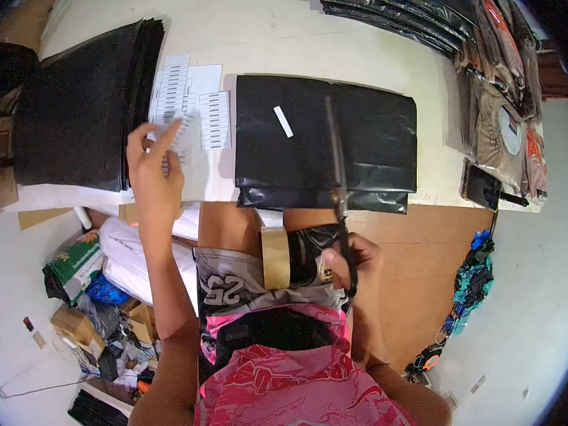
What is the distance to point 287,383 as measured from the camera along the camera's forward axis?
24.5cm

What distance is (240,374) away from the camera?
0.22m

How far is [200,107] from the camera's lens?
276 millimetres

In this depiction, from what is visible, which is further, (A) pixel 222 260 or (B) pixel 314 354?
(A) pixel 222 260

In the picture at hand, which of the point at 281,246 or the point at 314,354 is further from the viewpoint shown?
the point at 281,246

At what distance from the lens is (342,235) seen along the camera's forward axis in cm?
26.5

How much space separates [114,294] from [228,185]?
1414 mm

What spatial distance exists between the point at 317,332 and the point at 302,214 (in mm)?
255

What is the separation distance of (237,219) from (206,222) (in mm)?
61

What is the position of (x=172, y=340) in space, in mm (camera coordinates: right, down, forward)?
(-174, 203, 270)

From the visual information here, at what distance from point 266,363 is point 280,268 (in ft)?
0.57

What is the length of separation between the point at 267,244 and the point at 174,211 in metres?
0.19

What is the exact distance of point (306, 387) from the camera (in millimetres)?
206

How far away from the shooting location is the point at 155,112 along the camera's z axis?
0.888 ft

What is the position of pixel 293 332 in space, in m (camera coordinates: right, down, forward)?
(0.022, 0.243, 0.399)

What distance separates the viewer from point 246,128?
0.28 m

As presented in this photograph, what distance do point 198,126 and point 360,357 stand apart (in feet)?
1.58

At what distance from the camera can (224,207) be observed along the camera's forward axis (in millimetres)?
393

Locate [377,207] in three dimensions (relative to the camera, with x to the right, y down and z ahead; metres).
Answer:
(0.146, -0.010, 0.318)

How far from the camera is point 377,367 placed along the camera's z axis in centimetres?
31.4
